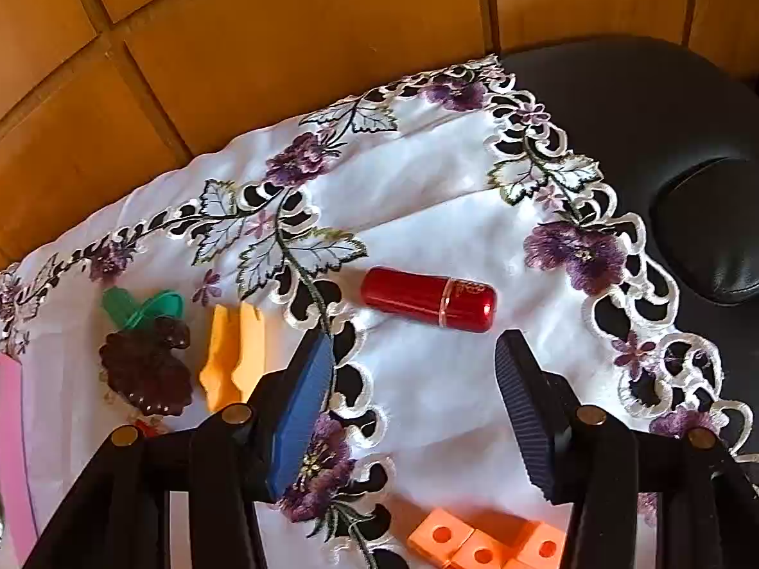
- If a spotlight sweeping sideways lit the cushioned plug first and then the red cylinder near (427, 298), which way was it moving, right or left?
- Left.
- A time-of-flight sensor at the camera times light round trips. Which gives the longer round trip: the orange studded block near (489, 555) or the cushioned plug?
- The cushioned plug.
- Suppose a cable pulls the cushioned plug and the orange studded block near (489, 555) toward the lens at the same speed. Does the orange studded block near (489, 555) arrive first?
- Yes.
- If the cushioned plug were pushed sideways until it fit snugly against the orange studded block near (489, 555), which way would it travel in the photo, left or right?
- Left.
